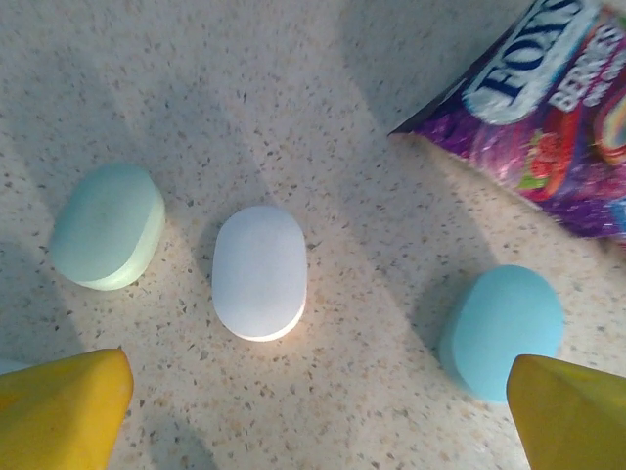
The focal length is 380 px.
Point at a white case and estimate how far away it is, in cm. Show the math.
Pixel: (259, 272)
Edges: (259, 206), (259, 341)
Size in the image = 341 - 206 = 135 px
Real size: about 5.9 cm
Depth = focal length * real size / size in the image = 380 * 5.9 / 135 = 16.6 cm
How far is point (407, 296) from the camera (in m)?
0.184
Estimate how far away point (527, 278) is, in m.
0.162
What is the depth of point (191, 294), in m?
0.183
